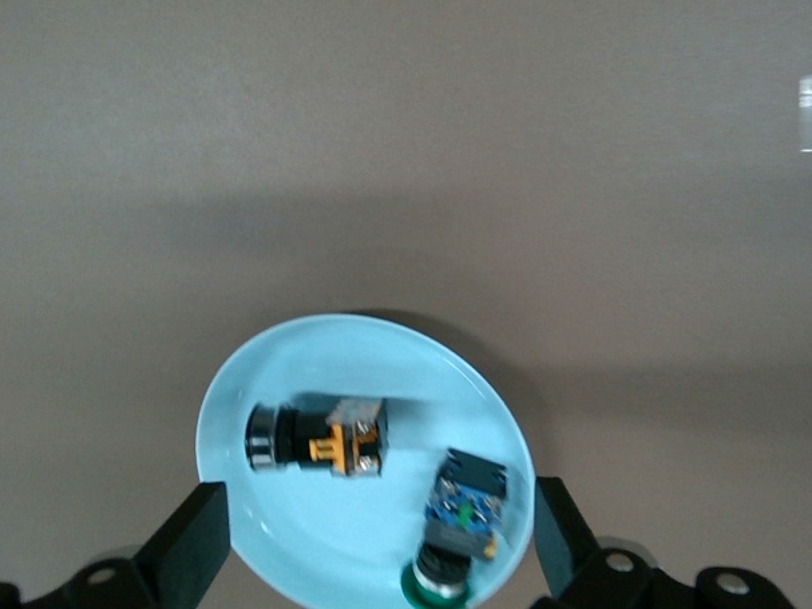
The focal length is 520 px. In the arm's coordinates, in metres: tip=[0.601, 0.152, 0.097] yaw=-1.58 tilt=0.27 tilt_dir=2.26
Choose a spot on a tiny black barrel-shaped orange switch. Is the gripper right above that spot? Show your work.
Tiny black barrel-shaped orange switch: pixel (319, 437)
Spot straight below the gripper: (439, 364)
Error right in the image ≈ -0.052 m
Error up in the image ≈ -0.025 m
Image right, in the arm's axes = (cos(yaw), sin(yaw)) = (cos(-1.58), sin(-1.58)) = (-0.009, -1.000)
Image up, in the arm's axes = (-sin(yaw), cos(yaw)) = (1.000, -0.009)
Move = error right × image right + error up × image up = -0.052 × (-0.009, -1.000) + (-0.025) × (1.000, -0.009) = (-0.025, 0.052) m
New position = tip + move = (0.601, 0.152) + (-0.025, 0.052) = (0.576, 0.204) m
Distance to move = √((-0.025)² + 0.052²) = 0.058 m
Lined up (within 0.02 m)? 0.058 ≥ 0.02, so no
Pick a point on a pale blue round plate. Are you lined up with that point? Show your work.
Pale blue round plate: pixel (272, 548)
Spot straight below the gripper: (439, 364)
Error right in the image ≈ -0.100 m
Error up in the image ≈ -0.120 m
Image right, in the arm's axes = (cos(yaw), sin(yaw)) = (cos(-1.58), sin(-1.58)) = (-0.009, -1.000)
Image up, in the arm's axes = (-sin(yaw), cos(yaw)) = (1.000, -0.009)
Move = error right × image right + error up × image up = -0.100 × (-0.009, -1.000) + (-0.120) × (1.000, -0.009) = (-0.119, 0.101) m
New position = tip + move = (0.601, 0.152) + (-0.119, 0.101) = (0.482, 0.253) m
Distance to move = √((-0.119)² + 0.101²) = 0.156 m
Lined up (within 0.02 m)? 0.156 ≥ 0.02, so no
